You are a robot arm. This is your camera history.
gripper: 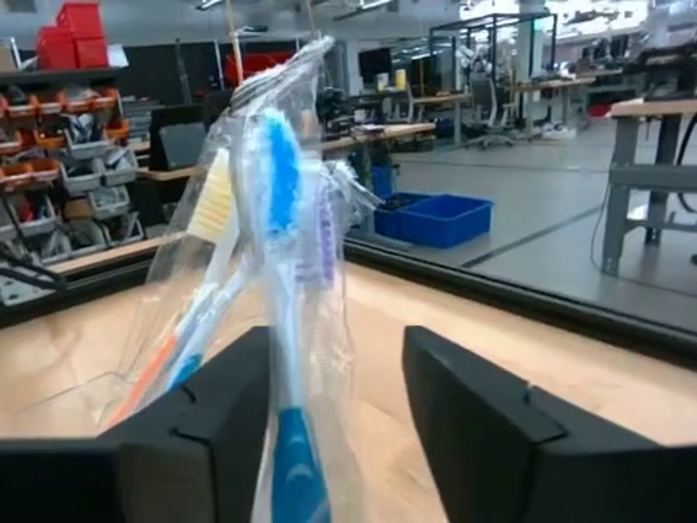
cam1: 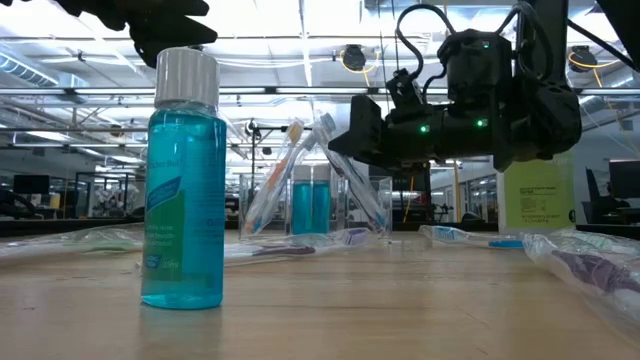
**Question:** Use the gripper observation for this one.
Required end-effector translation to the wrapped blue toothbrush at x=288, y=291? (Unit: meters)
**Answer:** 0.011 m left, 0.012 m up and 0.001 m forward from the fingertips.

